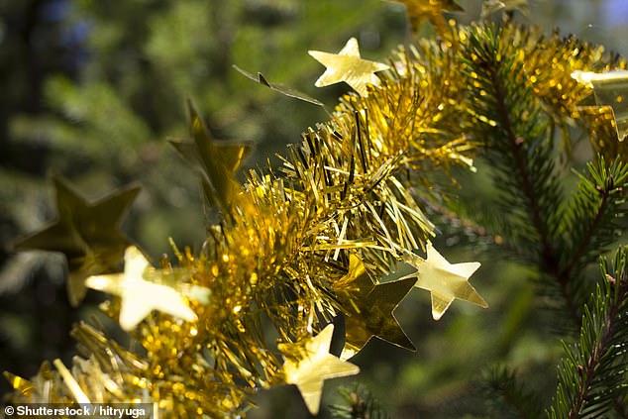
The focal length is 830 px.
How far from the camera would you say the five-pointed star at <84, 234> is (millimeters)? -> Roughly 254 mm.
